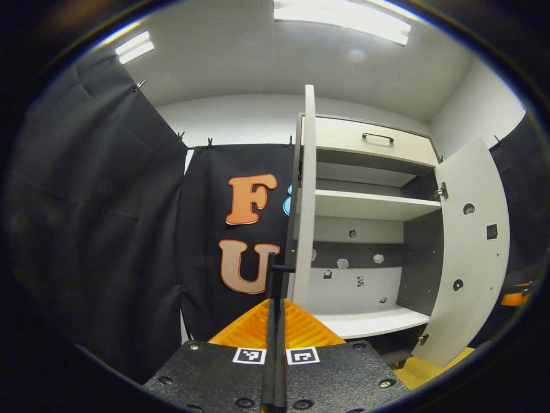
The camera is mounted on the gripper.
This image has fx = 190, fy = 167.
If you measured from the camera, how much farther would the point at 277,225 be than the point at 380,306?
6.0 inches.
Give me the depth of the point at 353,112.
28.8 inches.
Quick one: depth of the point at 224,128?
26.9 inches.
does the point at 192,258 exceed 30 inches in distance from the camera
No.
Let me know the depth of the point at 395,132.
7.4 inches.
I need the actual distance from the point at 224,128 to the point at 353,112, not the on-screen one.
24.3 inches.
